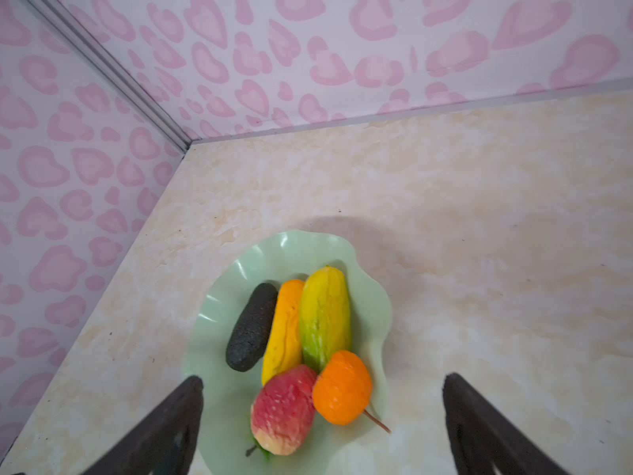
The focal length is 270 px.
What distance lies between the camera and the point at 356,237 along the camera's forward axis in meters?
0.347

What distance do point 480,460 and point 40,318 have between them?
746mm

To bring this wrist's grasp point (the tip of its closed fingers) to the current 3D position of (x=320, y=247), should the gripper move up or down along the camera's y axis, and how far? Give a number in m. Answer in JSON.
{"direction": "up", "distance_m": 0.040}

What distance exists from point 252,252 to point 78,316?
0.520 m

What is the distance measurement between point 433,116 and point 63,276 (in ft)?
2.450

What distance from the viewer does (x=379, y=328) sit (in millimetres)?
233

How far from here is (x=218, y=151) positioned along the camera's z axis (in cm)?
59.8

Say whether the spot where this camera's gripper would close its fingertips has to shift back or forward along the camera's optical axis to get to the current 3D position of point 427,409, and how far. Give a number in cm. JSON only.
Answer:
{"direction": "forward", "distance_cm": 14.1}

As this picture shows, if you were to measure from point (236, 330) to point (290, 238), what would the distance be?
11.2cm

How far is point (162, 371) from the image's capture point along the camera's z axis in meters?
0.383

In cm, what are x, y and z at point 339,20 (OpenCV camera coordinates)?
(3.1, -27.4, 35.8)

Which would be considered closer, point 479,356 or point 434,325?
point 479,356

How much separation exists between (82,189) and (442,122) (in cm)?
69.9

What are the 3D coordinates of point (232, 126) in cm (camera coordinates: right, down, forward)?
(-19.4, -24.0, 62.0)

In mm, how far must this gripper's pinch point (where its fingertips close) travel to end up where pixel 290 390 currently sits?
144

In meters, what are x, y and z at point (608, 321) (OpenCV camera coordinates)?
(0.236, 0.064, 0.211)

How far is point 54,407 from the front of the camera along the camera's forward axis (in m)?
0.443

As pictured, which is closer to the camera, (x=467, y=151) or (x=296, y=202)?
(x=467, y=151)

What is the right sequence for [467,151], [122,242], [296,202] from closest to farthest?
[467,151] < [296,202] < [122,242]

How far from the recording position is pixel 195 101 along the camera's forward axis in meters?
0.588

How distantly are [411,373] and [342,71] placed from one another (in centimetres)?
40.4

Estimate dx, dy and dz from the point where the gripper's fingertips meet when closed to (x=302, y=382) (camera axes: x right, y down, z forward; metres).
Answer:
(-0.012, 0.064, 0.130)

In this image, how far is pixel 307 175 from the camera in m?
0.440

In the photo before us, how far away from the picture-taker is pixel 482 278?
263mm

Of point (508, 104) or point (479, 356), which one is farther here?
point (508, 104)

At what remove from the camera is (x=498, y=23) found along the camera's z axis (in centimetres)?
30.5

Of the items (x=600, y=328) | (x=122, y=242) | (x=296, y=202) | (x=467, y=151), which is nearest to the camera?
(x=600, y=328)
